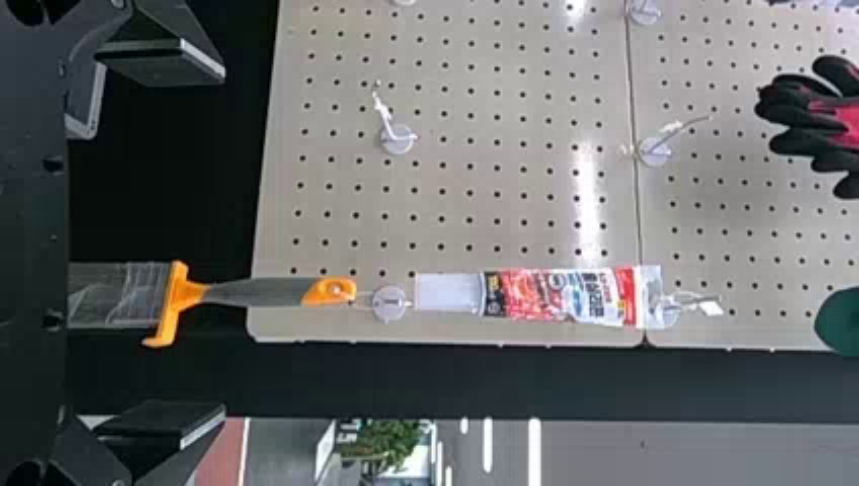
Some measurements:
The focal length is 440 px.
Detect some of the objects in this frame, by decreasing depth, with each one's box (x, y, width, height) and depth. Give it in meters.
- clear plastic hook: [636, 115, 77, 53], 0.485 m
- clear plastic hook: [371, 81, 46, 73], 0.456 m
- clear plastic hook: [650, 292, 75, 36], 0.439 m
- clear plastic hook: [350, 286, 63, 38], 0.424 m
- black and red glove: [756, 57, 103, 141], 0.404 m
- red and white packet: [415, 265, 262, 65], 0.357 m
- orange and gray brush: [69, 261, 288, 87], 0.323 m

